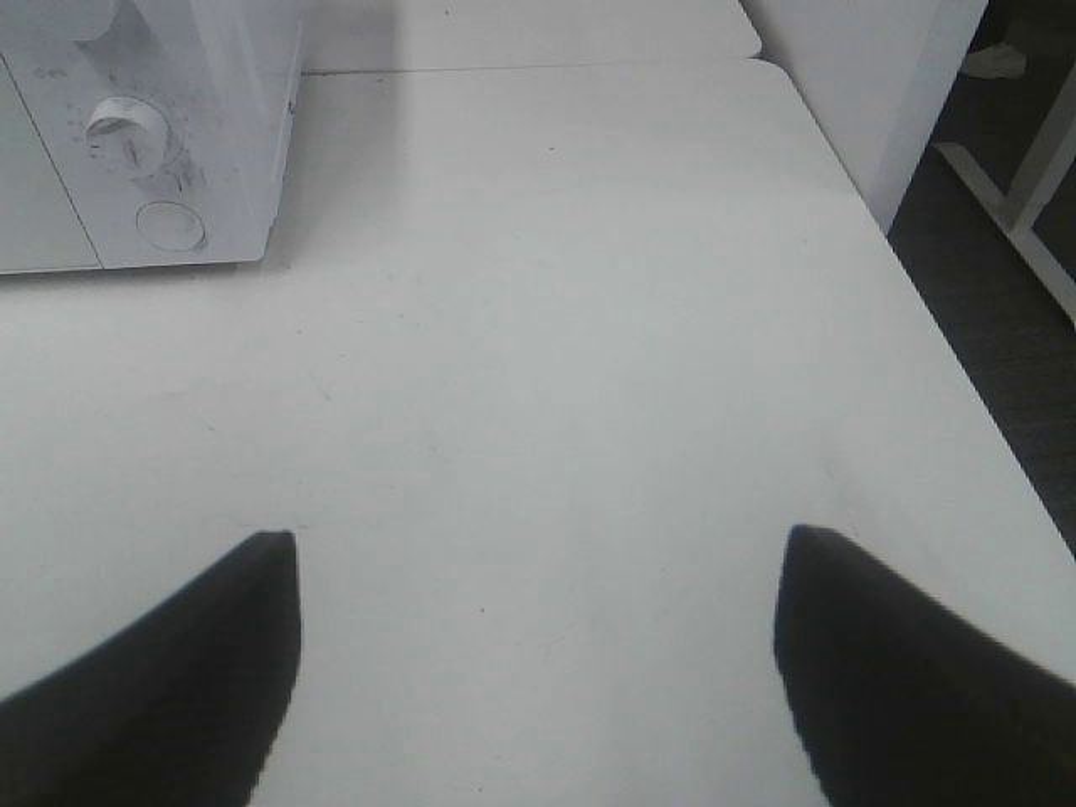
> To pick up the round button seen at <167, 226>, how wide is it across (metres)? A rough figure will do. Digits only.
0.04
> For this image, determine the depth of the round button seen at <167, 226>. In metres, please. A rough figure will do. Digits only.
0.48
